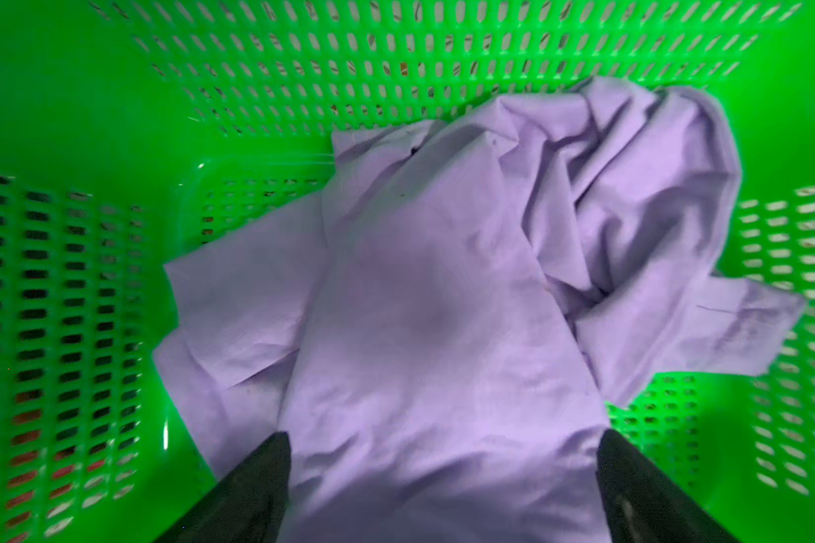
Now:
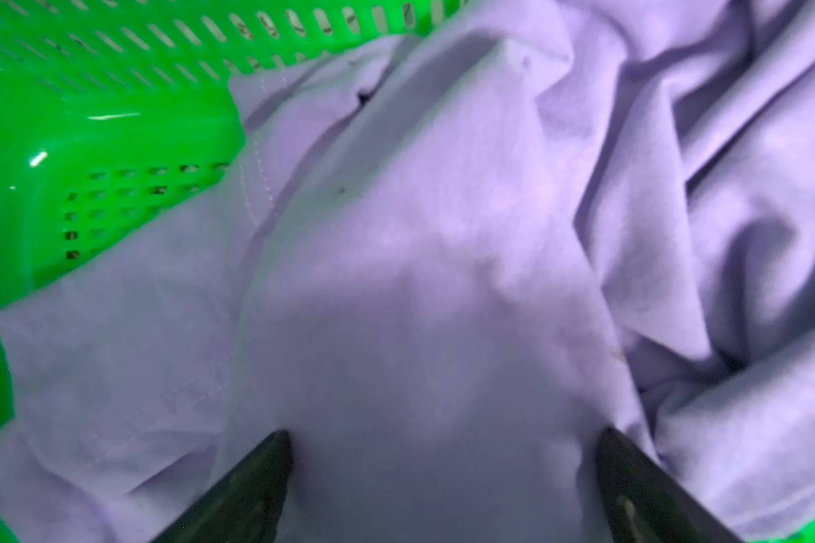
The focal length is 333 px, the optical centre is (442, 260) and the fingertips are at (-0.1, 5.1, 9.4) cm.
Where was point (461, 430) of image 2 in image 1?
[459, 330]
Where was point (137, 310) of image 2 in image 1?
[261, 267]
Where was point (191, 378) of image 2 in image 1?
[288, 309]
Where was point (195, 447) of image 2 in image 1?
[285, 355]
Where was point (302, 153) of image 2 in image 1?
[376, 175]
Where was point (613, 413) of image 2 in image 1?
[548, 320]
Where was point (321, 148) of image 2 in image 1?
[388, 173]
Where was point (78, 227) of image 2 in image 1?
[213, 214]
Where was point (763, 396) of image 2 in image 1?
[621, 301]
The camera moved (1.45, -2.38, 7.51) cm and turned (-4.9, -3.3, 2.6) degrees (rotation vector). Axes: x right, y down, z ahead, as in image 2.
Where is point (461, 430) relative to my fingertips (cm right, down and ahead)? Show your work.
In image 1: (459, 330)
Lens distortion: small
Without the rotation = (459, 330) rotated by (4.9, 3.3, -2.6) degrees = (480, 300)
Shift in y = 300 − 430 = -130 px
Pixels from centre = 300 − 260 = 40 px
Depth = (focal length × move down − pixels from centre × move ahead) ÷ shift = (333 × (-2.38) − 40 × 7.51) ÷ (-130) = (-792.54 − 300.4) ÷ (-130) = -1092.94 ÷ (-130) = 8.4 cm
Right of the camera ≈ 0.5 cm
Down from the camera ≈ 4.0 cm
From the fingertips = (right, down, depth) − fingertips = (0.5, 4.0, 8.4) − (-0.1, 5.1, 9.4) = (0.6, -1.1, -1.0) cm
Would the fingertips close on that exact spot? maybe
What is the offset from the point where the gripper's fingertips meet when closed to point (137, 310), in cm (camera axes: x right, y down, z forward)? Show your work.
In image 1: (261, 267)
Lens distortion: small
Without the rotation = (261, 267) rotated by (4.9, 3.3, -2.6) degrees = (285, 246)
Shift in x = 285 − 137 = 148 px
Pixels from centre = 285 − 442 = -157 px
Depth = (focal length × move right − pixels from centre × move ahead) ÷ shift = (333 × 1.45 − (-157) × 7.51) ÷ 148 = (482.85 − (-1179.07)) ÷ 148 = 1661.92 ÷ 148 = 11.2 cm
Right of the camera = (x − centre x) × depth ÷ focal length = (137 − 442) × 11.2 ÷ 333 = -10.3 cm
Down from the camera = (y − centre y) × depth ÷ focal length = (310 − 260) × 11.2 ÷ 333 = 1.7 cm
From the fingertips = (right, down, depth) − fingertips = (-10.3, 1.7, 11.2) − (-0.1, 5.1, 9.4) = (-10.2, -3.4, 1.8) cm
Would the fingertips close on that exact spot? no
